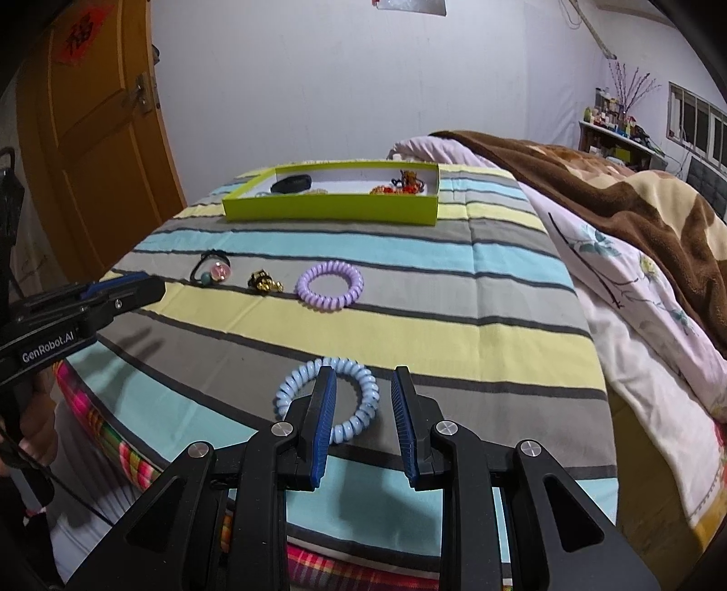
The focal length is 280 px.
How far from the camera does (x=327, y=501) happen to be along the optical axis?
0.10 metres

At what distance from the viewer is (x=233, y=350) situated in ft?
0.57

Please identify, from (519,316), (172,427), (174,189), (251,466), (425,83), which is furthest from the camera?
(425,83)

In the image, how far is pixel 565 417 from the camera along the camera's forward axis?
11.6cm

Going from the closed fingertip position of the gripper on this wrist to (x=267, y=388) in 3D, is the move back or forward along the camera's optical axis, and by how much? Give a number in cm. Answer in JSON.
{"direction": "forward", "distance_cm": 2.3}

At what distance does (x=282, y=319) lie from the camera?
195mm

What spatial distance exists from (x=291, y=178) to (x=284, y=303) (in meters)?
0.29

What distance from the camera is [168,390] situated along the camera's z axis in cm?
14.9

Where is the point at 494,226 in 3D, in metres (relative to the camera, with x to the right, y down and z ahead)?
(0.142, -0.084, 0.266)

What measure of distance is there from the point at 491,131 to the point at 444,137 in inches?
41.05

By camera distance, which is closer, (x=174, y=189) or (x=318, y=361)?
(x=318, y=361)

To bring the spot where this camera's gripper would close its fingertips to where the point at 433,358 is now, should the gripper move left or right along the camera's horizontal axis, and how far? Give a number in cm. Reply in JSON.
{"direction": "right", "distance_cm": 4.2}

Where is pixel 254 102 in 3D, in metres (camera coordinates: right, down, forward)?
(-0.511, -0.967, 1.007)

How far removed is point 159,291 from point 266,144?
4.358 ft

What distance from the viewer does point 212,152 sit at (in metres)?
1.11

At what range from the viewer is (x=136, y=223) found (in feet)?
2.99

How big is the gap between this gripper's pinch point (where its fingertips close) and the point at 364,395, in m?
0.01

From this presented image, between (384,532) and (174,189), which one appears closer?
(384,532)

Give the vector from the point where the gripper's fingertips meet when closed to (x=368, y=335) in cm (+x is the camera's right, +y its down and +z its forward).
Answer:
(0.4, -1.7, 5.0)

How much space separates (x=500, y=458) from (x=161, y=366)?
0.21 m

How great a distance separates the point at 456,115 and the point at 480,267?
5.006 ft

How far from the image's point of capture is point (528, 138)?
1403 mm

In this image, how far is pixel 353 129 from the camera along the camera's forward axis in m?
1.22

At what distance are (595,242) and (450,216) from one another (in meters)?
0.27

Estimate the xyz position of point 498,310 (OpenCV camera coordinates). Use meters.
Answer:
(0.097, 0.003, 0.183)

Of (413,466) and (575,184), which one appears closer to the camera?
(413,466)

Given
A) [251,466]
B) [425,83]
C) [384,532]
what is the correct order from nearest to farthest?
1. [251,466]
2. [384,532]
3. [425,83]
